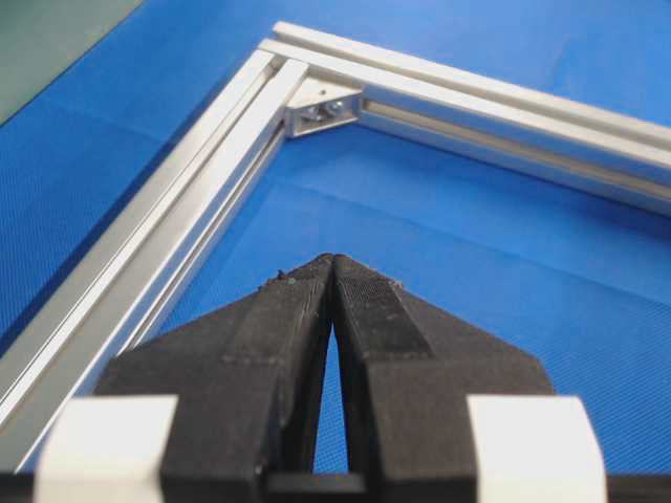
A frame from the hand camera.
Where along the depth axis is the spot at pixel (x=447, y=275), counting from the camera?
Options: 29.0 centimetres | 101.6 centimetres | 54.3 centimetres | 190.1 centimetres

29.0 centimetres

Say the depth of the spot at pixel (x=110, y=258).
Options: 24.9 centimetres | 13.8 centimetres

24.9 centimetres

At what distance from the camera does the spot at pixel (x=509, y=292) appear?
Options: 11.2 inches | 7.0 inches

11.2 inches

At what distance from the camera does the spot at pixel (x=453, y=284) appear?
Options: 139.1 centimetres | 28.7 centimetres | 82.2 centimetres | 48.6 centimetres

28.7 centimetres

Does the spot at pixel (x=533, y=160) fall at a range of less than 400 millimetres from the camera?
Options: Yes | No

Yes

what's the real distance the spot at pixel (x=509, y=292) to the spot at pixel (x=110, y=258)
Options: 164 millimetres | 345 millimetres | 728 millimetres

164 millimetres

